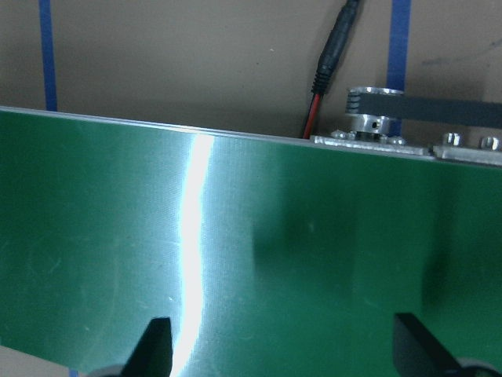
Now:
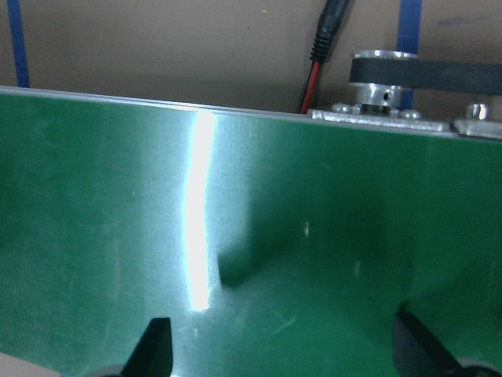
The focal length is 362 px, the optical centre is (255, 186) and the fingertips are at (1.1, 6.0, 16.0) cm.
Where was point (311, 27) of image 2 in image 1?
[312, 65]
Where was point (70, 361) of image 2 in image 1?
[74, 357]
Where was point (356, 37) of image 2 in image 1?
[352, 73]
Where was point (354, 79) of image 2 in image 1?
[350, 111]
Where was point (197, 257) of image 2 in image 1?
[195, 258]
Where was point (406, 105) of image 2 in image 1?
[395, 132]
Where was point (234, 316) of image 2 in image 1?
[232, 313]
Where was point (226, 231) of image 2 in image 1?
[223, 235]
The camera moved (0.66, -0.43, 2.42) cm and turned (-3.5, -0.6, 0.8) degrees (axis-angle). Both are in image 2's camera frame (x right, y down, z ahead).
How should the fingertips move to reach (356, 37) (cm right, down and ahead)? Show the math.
Match in image 1: (352, 73)
Lens distortion: small
With the camera's turn undone = (352, 73) rotated by (3.5, 0.6, -0.8) degrees = (356, 46)
Disparity in y = 46 - 37 = 9 px, too small to triangulate
Depth ≈ 18.8 cm
Right of the camera = (x - centre x) × depth / focal length = (356 - 255) × 18.8 / 362 = 5.2 cm
Down from the camera = (y - centre y) × depth / focal length = (37 - 186) × 18.8 / 362 = -7.7 cm
From the fingertips = (right, down, depth) - fingertips = (5.2, -7.7, 18.8) - (1.1, 6.0, 16.0) = (4.1, -13.7, 2.8) cm
Is that point where the fingertips would close? no
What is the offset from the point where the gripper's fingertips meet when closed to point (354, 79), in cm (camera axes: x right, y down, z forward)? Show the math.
Match in image 1: (350, 111)
Lens distortion: small
With the camera's turn undone = (350, 111) rotated by (3.5, 0.6, -0.8) degrees = (354, 86)
Disparity in y = 86 - 79 = 7 px, too small to triangulate
Depth ≈ 15.4 cm
Right of the camera = (x - centre x) × depth / focal length = (354 - 255) × 15.4 / 362 = 4.2 cm
Down from the camera = (y - centre y) × depth / focal length = (79 - 186) × 15.4 / 362 = -4.6 cm
From the fingertips = (right, down, depth) - fingertips = (4.2, -4.6, 15.4) - (1.1, 6.0, 16.0) = (3.1, -10.6, -0.6) cm
Is that point where the fingertips would close? no
